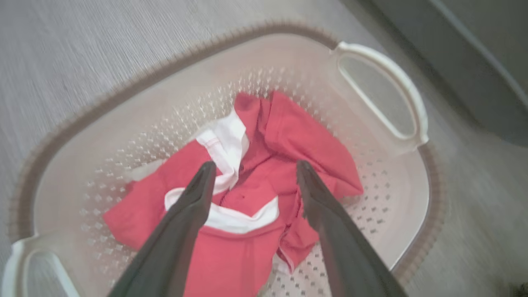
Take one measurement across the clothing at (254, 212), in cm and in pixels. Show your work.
True span ≈ 18.9 cm
Endpoints: (181, 148), (305, 258)
Apparent span = √((305 - 181)² + (258 - 148)²) = 166 px
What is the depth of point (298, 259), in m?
0.225
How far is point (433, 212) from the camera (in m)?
0.157
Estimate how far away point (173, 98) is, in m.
0.191
